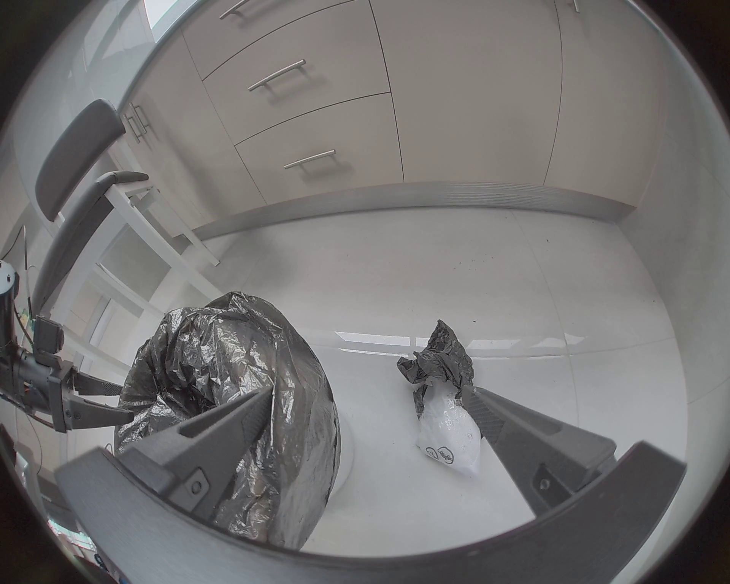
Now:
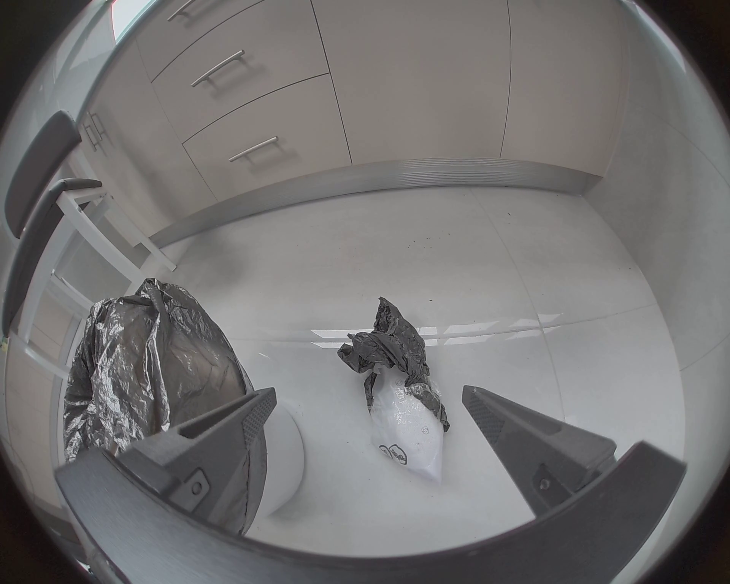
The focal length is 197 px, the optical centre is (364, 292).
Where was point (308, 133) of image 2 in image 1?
[365, 149]
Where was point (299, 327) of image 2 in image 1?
[351, 335]
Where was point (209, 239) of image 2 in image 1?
[254, 239]
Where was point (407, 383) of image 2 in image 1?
[457, 396]
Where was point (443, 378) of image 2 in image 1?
hidden
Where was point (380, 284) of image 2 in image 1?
[428, 302]
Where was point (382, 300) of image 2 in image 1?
[440, 322]
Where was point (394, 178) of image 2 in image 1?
[441, 197]
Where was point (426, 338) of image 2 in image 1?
[470, 357]
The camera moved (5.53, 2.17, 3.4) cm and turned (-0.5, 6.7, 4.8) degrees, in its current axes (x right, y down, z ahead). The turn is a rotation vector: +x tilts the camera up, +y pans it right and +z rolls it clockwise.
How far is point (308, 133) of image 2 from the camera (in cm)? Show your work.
Same point in image 1: (365, 149)
Lens distortion: too large to triangulate
Depth ≈ 37.4 cm
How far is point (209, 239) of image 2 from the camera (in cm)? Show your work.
Same point in image 1: (254, 239)
Lens distortion: too large to triangulate
Depth ≈ 61.9 cm
